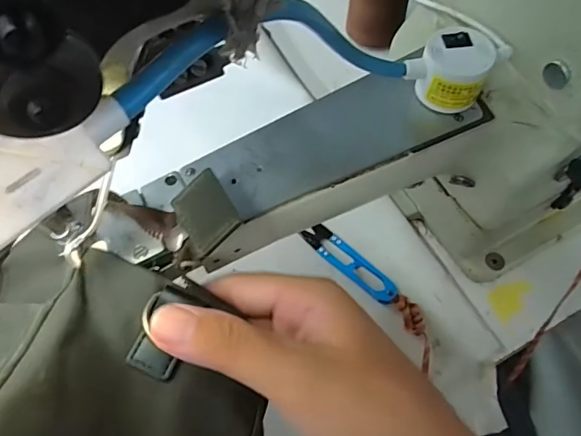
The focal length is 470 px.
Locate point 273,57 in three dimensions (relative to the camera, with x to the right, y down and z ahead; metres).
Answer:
(-0.017, -0.165, 0.479)

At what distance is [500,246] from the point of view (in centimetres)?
37.8

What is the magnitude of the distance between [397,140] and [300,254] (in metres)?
0.143

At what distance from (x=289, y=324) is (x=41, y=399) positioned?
10.4cm

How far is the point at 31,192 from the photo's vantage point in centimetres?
11.7

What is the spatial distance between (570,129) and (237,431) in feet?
0.757

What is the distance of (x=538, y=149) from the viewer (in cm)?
26.9

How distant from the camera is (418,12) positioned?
31.5cm

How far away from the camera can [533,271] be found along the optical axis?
37.5 cm

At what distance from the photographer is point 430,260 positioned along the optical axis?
360mm

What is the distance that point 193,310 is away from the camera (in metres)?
0.191

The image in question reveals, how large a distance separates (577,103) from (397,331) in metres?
0.186

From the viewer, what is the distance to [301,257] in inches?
14.48

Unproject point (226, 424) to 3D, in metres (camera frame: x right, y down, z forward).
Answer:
(-0.028, 0.090, 0.203)

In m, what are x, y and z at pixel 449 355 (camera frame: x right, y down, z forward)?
(0.116, 0.100, 0.335)

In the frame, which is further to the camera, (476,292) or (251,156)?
(476,292)

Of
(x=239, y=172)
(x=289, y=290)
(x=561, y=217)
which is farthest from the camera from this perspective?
(x=561, y=217)

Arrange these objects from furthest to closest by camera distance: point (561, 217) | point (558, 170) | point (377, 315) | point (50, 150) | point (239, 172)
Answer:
point (561, 217), point (377, 315), point (558, 170), point (239, 172), point (50, 150)

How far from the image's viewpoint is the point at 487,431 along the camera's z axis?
0.343 meters

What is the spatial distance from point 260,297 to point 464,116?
152 millimetres

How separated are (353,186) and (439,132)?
0.057m

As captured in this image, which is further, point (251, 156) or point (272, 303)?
point (251, 156)

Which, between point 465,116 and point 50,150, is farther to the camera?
point 465,116
